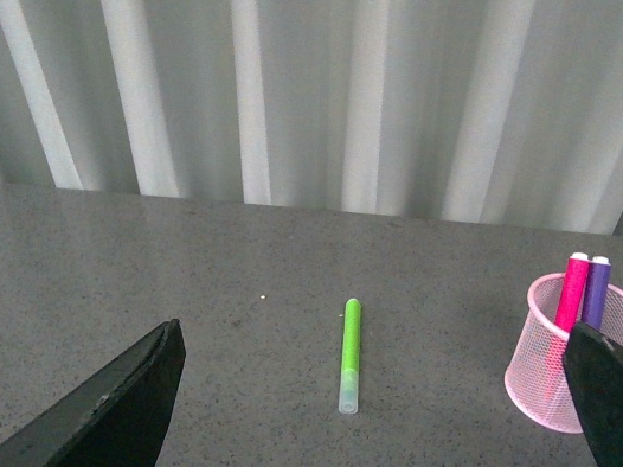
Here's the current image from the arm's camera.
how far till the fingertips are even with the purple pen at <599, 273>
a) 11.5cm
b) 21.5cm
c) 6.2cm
b
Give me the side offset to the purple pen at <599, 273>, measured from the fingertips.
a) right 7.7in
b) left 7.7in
a
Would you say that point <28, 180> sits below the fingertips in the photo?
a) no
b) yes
a
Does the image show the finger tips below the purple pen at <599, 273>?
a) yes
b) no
a
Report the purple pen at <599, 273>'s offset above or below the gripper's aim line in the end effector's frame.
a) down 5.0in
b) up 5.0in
a
